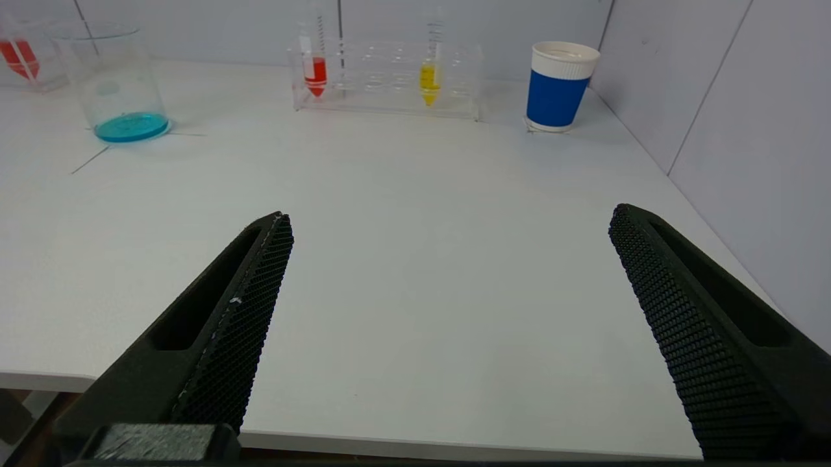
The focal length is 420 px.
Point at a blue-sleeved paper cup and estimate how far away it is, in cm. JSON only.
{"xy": [563, 60], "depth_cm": 45.9}
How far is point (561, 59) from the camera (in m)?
0.460
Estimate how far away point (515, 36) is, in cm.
64.0
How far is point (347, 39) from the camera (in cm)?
65.4
